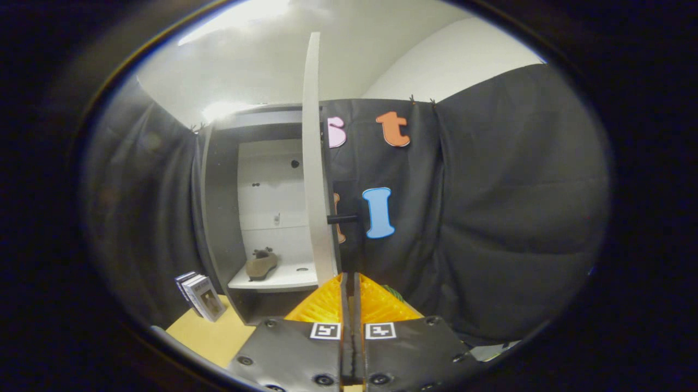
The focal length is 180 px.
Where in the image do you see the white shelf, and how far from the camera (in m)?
[278, 280], 0.456 m

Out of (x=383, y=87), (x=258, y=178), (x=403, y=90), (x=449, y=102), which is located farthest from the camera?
(x=383, y=87)

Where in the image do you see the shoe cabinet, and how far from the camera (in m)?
(218,218), 0.422 m

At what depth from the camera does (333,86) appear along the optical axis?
6.331 ft

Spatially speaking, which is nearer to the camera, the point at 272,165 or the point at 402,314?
the point at 402,314

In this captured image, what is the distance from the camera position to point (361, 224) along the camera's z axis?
941 millimetres

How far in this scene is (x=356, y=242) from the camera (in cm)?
94.5

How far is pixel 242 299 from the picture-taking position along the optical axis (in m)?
0.444

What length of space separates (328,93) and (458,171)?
2289mm

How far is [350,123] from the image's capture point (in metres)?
0.936

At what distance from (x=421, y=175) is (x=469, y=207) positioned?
0.333 m

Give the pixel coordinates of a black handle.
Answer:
(342, 219)

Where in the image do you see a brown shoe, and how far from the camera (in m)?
(262, 264), 0.468 m

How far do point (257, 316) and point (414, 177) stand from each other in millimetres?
1052

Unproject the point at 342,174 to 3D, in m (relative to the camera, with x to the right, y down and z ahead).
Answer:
(-0.060, -0.176, 0.946)

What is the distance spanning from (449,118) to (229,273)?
4.422 feet

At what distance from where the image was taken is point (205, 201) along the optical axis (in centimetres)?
34.3

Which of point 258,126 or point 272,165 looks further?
point 272,165

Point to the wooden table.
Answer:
(210, 337)

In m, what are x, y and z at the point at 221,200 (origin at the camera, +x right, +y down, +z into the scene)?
(-0.419, -0.011, 0.456)

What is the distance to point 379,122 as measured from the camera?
3.073ft

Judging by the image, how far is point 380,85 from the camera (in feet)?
5.526
